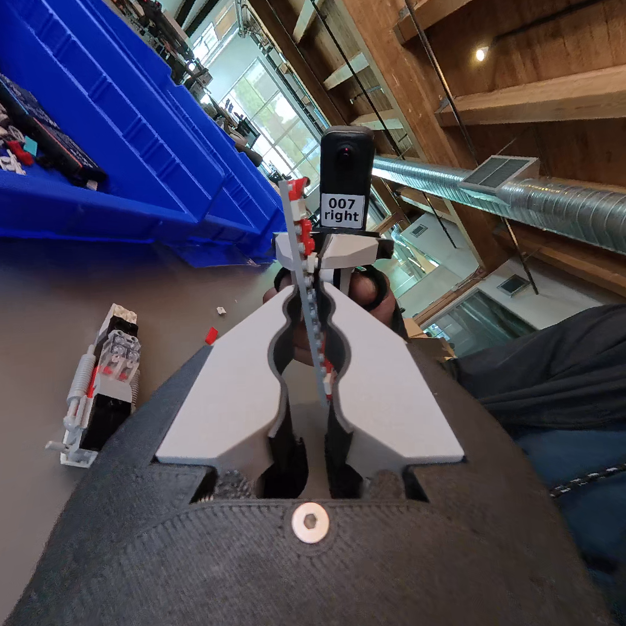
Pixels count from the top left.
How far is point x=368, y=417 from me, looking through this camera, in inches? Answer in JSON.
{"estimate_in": 2.8}
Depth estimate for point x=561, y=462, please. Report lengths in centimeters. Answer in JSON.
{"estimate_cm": 25.9}
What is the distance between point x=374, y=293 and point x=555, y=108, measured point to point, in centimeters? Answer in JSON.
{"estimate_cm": 385.3}
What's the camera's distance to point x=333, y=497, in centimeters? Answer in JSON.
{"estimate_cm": 27.0}
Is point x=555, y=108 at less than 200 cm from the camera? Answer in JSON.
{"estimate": false}
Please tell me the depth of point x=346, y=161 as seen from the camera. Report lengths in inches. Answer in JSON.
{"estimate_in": 10.1}
